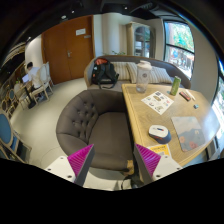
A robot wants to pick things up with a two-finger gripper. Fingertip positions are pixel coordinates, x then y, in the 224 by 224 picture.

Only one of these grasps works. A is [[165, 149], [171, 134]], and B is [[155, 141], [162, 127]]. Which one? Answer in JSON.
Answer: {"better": "B", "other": "slips"}

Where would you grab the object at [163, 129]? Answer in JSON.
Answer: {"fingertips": [[147, 138], [157, 124]]}

